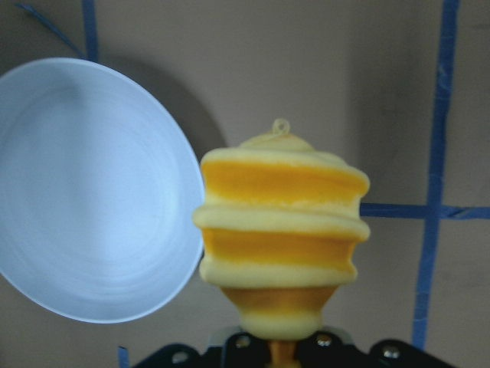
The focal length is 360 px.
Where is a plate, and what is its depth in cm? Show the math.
Pixel: (85, 192)
Edges: (101, 65), (101, 323)
Span in the image = 323 - 65 = 258 px
Physical span ≈ 20.2 cm
Distance from the camera = focal length * physical span / span in the image = 360 * 20.2 / 258 = 28.2 cm
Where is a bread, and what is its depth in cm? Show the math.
Pixel: (282, 231)
Edges: (228, 298), (321, 151)
Span in the image = sqrt((321 - 228)^2 + (298 - 151)^2) = 174 px
Physical span ≈ 5.8 cm
Distance from the camera = focal length * physical span / span in the image = 360 * 5.8 / 174 = 12.0 cm
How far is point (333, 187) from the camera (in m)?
0.117
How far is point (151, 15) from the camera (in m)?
0.246
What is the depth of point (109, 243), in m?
0.293
